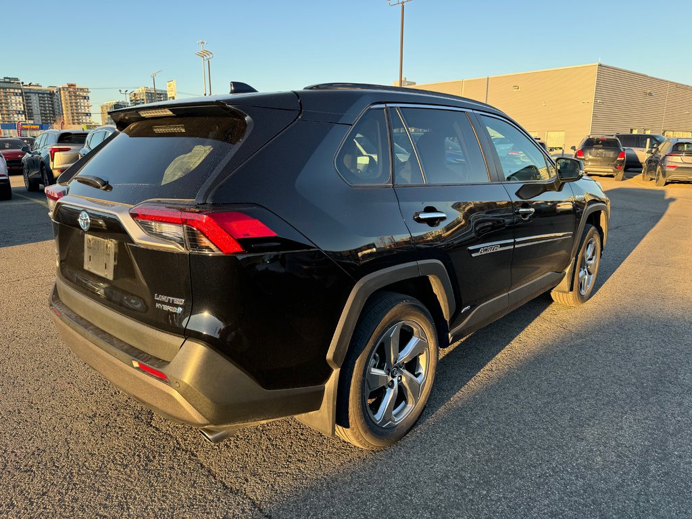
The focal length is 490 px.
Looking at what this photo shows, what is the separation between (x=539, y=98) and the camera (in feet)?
148

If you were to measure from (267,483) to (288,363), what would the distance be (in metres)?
0.68

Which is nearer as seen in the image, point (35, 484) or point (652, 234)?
point (35, 484)

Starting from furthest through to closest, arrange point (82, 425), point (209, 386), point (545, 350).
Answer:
point (545, 350) → point (82, 425) → point (209, 386)

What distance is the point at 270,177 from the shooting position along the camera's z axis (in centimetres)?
203

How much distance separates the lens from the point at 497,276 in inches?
132

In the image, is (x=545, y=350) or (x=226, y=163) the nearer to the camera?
(x=226, y=163)

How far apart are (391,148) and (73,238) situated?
5.69 feet

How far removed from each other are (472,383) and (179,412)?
202cm

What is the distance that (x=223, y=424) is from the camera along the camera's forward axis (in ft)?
6.62

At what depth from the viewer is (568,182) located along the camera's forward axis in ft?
14.1

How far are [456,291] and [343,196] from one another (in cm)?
110

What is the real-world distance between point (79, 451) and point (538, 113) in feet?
163

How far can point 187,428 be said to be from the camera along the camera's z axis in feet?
9.11

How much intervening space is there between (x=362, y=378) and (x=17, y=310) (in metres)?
3.82

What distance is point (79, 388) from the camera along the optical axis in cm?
316

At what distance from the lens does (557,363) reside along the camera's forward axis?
11.9 feet

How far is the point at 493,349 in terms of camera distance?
3.86m

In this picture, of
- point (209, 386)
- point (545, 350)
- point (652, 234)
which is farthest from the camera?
point (652, 234)

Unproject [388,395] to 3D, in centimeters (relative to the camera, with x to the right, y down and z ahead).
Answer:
(23, 73, 262)

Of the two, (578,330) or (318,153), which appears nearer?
(318,153)

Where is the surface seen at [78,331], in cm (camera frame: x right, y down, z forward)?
(-134, 36, 244)

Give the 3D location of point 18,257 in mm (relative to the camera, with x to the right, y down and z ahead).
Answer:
(-4423, -32, 6570)
